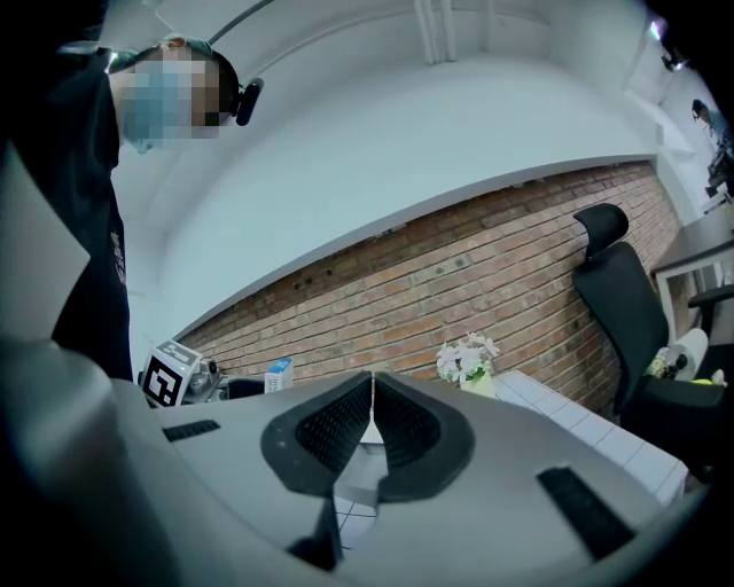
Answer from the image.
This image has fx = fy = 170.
the surface at (218, 325) distance from lens: 1046 millimeters.
the surface at (521, 205) depth: 566 millimeters.
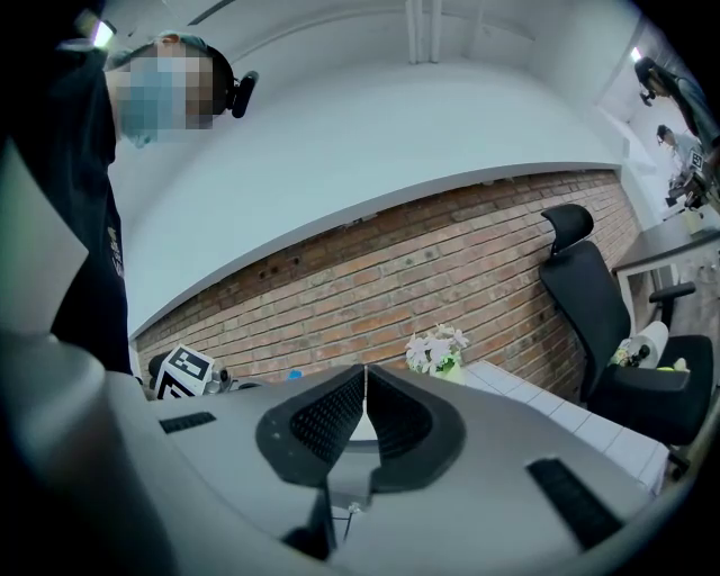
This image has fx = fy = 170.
the surface at (315, 353) distance from lens: 644 millimeters.
the surface at (341, 246) depth: 698 millimeters.
